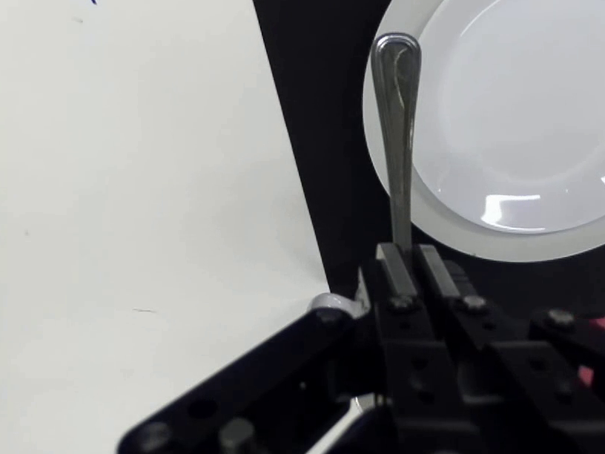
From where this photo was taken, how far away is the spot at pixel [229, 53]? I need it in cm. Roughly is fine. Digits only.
35
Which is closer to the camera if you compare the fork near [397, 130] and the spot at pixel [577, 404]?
spot at pixel [577, 404]
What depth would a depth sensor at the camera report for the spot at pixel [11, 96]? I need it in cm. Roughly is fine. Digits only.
37
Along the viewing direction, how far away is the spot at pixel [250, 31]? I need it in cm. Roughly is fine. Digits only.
34
